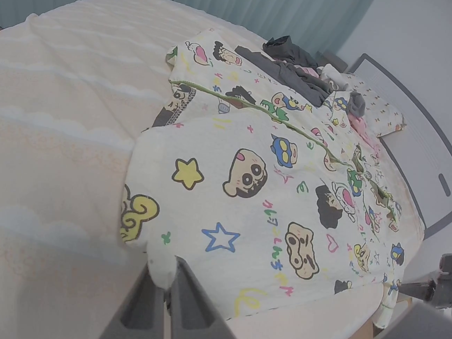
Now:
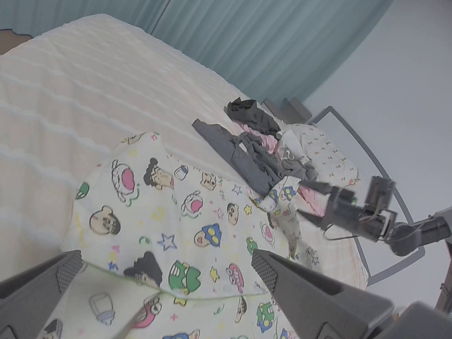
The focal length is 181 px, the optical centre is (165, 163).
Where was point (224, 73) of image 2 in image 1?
[251, 31]
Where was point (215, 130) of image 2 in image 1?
[257, 55]
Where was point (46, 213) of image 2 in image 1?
[117, 76]
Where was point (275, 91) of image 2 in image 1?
[307, 42]
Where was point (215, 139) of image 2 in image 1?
[260, 61]
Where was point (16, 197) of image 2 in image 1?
[85, 66]
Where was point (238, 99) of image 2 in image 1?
[272, 39]
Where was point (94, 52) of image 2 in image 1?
[129, 6]
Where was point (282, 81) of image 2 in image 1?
[311, 33]
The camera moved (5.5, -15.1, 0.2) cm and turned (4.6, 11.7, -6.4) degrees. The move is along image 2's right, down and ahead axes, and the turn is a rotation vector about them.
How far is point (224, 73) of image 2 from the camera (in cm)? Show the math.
Same point in image 1: (251, 31)
Lens distortion: too large to triangulate
Depth by eye ≈ 143.8 cm
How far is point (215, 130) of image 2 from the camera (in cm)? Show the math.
Same point in image 1: (257, 55)
Lens distortion: too large to triangulate
Depth by eye ≈ 50.0 cm
